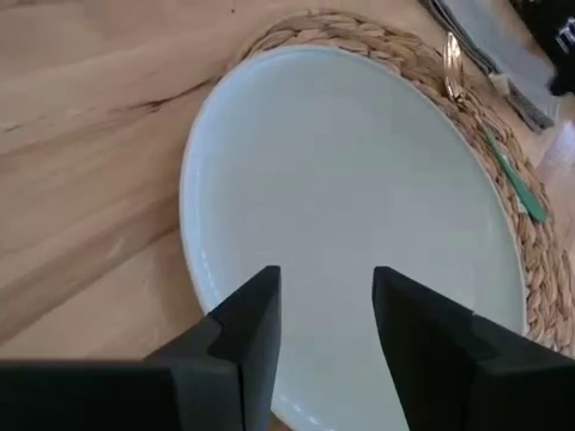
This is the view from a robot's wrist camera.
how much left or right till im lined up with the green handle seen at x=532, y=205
Right by 21.8 cm
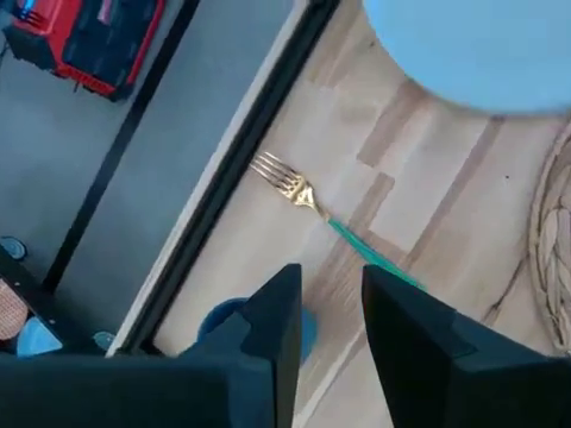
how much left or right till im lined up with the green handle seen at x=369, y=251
Right by 5.0 cm
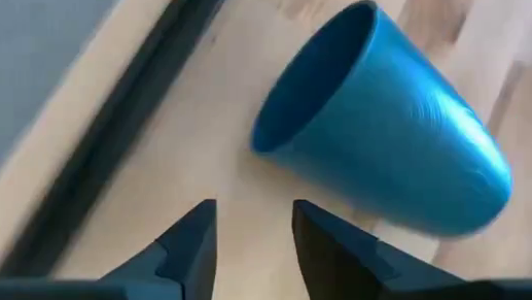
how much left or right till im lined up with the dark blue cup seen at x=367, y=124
Right by 4.3 cm
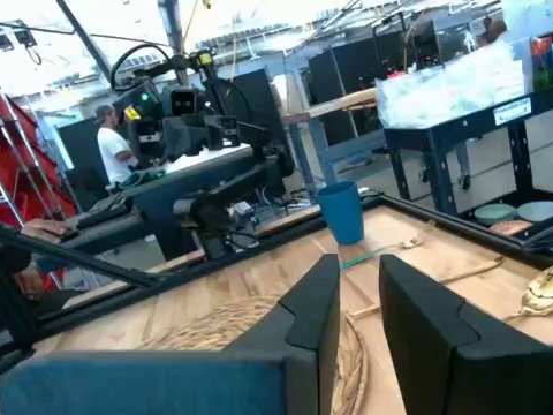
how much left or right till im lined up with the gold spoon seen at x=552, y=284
Right by 22.5 cm
